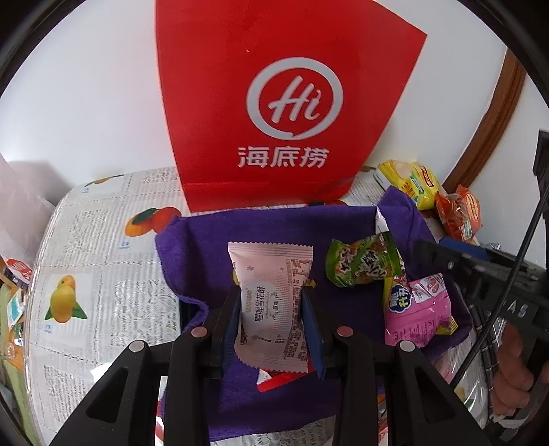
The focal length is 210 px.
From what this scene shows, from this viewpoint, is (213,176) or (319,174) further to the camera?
(319,174)

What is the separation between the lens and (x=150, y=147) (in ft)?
0.90

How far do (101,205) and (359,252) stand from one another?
1.185 feet

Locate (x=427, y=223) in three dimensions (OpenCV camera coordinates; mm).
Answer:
(298, -30, 321)

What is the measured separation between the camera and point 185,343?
70mm

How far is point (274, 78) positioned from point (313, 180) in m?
0.14

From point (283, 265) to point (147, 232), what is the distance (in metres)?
0.20

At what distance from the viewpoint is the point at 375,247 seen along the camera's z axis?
187 millimetres

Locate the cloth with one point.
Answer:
(267, 223)

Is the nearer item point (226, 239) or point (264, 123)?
point (264, 123)

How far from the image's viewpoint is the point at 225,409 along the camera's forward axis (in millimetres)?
131

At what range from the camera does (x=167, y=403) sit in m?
0.04

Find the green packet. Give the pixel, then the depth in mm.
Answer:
(364, 262), 192 mm

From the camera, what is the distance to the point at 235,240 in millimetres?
223

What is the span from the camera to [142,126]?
0.24 metres

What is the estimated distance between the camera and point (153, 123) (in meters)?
0.24

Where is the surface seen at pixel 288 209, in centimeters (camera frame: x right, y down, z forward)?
(1.9, -3.4, 23.5)

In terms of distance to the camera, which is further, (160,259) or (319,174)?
(319,174)

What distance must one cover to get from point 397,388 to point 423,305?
0.16 metres
